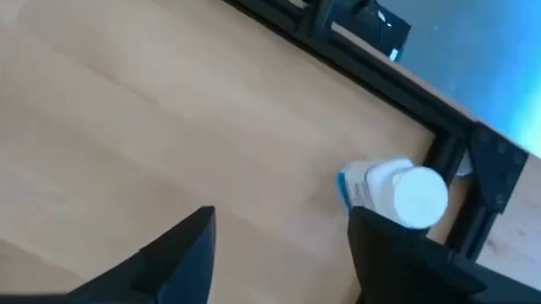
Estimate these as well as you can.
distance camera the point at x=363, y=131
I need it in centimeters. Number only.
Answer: 31.5
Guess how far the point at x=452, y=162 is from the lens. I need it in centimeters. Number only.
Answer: 31.1
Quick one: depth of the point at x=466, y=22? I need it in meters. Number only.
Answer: 1.356
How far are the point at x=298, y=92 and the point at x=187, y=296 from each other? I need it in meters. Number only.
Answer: 0.241
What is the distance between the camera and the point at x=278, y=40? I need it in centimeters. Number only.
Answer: 29.9
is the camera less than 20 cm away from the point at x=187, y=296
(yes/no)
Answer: yes
